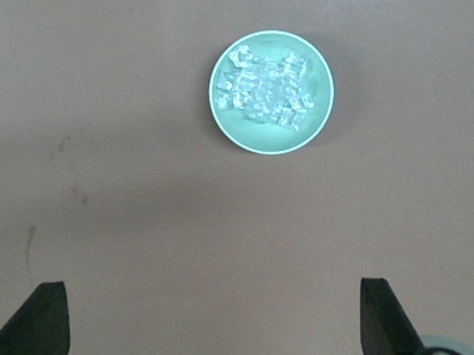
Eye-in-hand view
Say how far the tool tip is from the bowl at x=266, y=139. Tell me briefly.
Around 41.6 cm to the bowl at x=266, y=139.
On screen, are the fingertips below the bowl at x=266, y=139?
Yes.
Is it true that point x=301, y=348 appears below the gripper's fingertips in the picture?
Yes.
